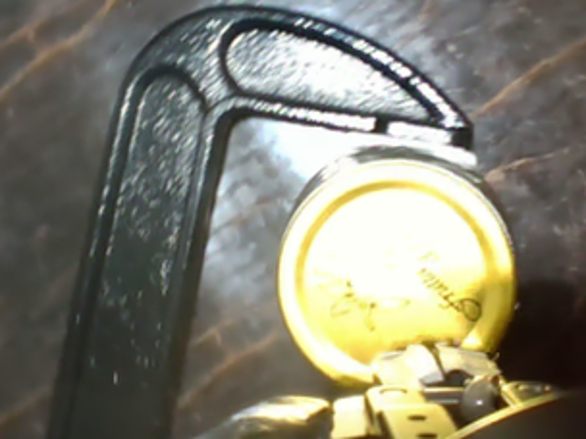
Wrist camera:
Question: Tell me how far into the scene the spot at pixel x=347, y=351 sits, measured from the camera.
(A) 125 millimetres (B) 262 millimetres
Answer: B

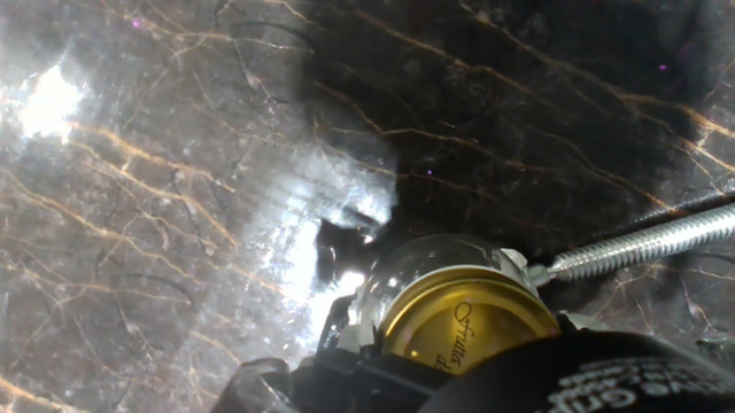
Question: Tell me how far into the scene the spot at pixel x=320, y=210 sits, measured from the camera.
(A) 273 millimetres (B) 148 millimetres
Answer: A

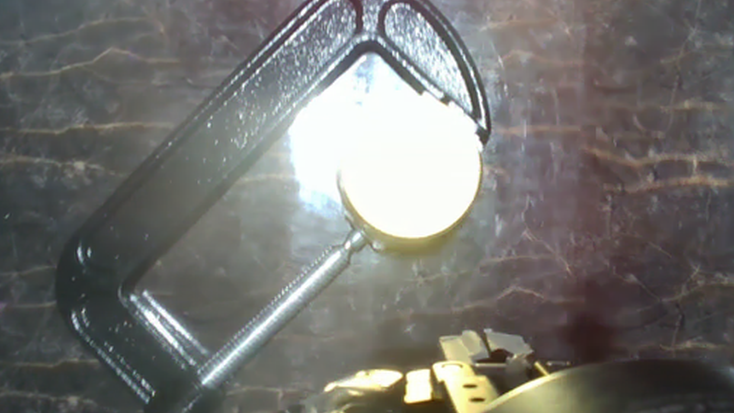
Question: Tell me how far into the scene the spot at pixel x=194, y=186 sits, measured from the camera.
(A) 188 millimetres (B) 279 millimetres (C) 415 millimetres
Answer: C

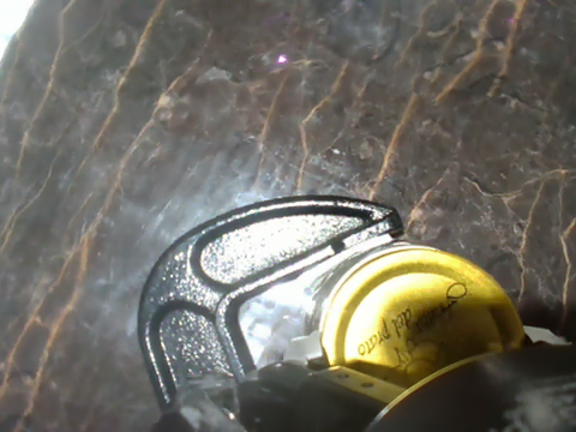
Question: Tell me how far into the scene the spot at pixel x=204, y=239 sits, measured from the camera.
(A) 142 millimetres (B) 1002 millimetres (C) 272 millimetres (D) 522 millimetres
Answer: C

